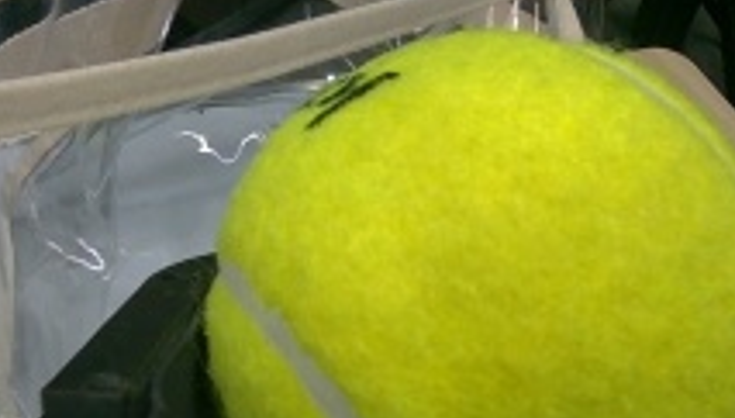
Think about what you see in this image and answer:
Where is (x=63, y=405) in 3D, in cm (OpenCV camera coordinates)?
(-2.7, 1.8, 6.8)

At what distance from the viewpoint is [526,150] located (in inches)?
2.66

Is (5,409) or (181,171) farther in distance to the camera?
(181,171)

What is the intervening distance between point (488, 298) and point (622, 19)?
1.65m

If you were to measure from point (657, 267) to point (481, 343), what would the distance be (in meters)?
0.02

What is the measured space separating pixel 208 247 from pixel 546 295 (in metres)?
0.33

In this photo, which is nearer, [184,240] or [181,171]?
[184,240]

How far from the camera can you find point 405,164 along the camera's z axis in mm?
70

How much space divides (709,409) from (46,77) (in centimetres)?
12.7

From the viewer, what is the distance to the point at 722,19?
1362 millimetres

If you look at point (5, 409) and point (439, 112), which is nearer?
point (439, 112)

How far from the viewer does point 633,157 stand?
68 mm

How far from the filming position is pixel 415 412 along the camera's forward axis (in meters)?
0.07

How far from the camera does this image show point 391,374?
0.07 m

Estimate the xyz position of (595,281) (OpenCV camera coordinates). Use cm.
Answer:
(2.0, 0.6, 6.4)

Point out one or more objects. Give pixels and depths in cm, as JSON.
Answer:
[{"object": "yellow tennis ball", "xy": [502, 319], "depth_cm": 6.4}]

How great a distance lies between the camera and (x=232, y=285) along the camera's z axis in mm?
79

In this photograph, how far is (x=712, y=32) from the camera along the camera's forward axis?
1582 millimetres
